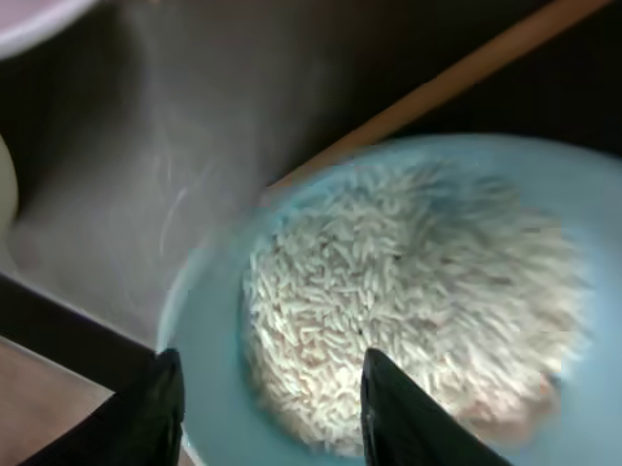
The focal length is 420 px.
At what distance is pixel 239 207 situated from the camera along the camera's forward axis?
125mm

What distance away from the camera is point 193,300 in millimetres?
127

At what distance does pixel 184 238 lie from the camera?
13.0 cm

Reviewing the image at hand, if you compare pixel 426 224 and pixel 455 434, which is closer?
pixel 455 434

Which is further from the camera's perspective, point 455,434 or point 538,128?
point 538,128

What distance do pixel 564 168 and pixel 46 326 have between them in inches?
6.64

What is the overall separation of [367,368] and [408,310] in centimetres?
4.2

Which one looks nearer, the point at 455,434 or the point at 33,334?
the point at 455,434

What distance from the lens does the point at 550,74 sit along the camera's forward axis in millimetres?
109

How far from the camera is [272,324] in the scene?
0.435 feet

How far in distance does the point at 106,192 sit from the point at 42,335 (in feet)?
0.202

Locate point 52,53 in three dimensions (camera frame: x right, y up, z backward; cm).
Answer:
(-7.1, 4.9, -10.8)

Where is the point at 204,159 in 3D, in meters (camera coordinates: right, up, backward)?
(-0.031, 0.021, -0.120)

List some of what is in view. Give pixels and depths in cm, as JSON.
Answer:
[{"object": "rice", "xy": [414, 311], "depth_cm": 12.8}]

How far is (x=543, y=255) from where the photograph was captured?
0.122 m

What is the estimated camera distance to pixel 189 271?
13.3 cm

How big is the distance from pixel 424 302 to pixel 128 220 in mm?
94

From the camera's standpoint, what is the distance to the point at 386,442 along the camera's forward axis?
0.080m
